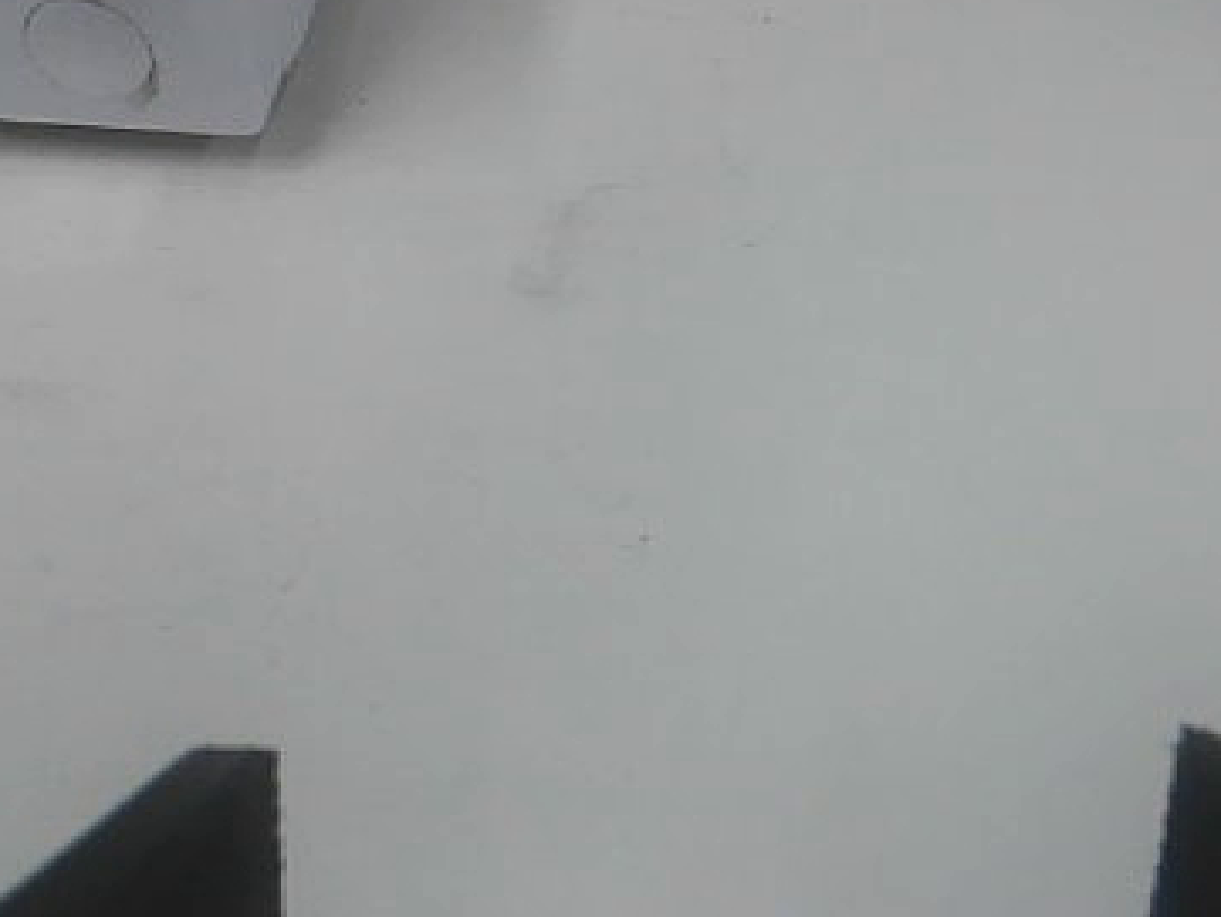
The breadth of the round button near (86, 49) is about 35 millimetres.
